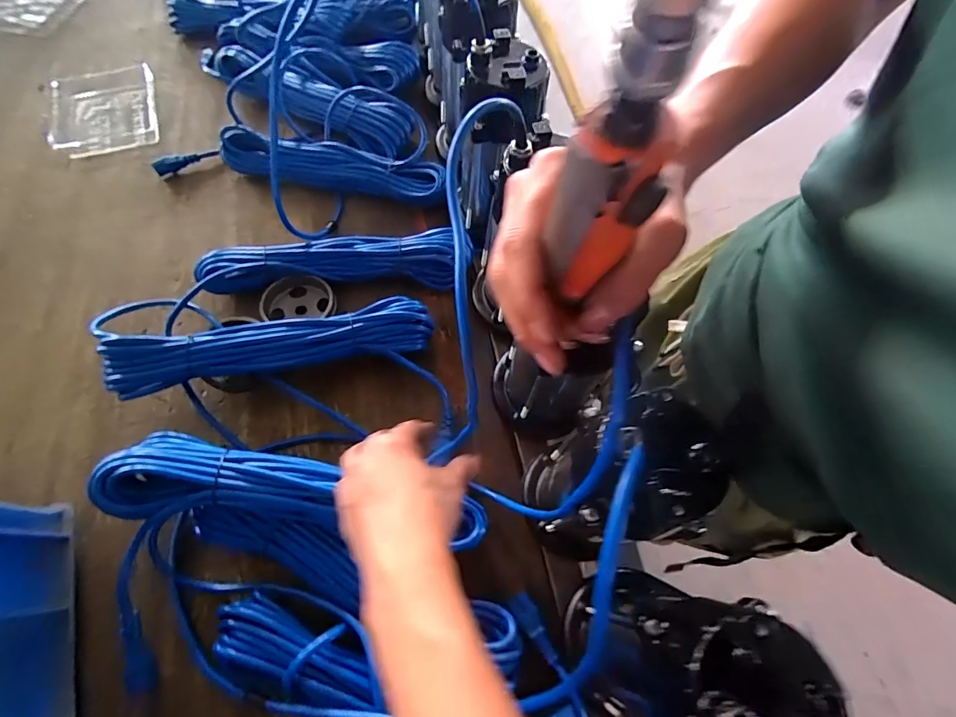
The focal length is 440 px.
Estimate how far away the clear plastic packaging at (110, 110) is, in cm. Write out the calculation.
Endpoints: (47, 122), (155, 103)
True size: about 17.7 cm
Size in pixels = sqrt((155 - 47)^2 + (122 - 103)^2) = 110 px
Depth = focal length * true size / size in pixels = 440 * 17.7 / 110 = 70.8 cm
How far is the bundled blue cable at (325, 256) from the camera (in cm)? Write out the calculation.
Endpoints: (196, 263), (454, 258)
True size: about 33.6 cm
Size in pixels = sqrt((454 - 196)^2 + (263 - 258)^2) = 258 px
Depth = focal length * true size / size in pixels = 440 * 33.6 / 258 = 57.3 cm
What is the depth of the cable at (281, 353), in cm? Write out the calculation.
Endpoints: (101, 357), (422, 304)
True size: about 36.2 cm
Size in pixels = sqrt((422 - 101)^2 + (357 - 304)^2) = 325 px
Depth = focal length * true size / size in pixels = 440 * 36.2 / 325 = 49.0 cm
